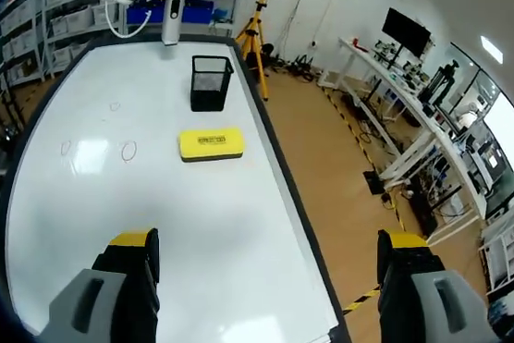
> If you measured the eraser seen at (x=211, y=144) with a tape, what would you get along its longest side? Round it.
around 11cm
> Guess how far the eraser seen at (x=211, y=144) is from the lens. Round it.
around 31cm
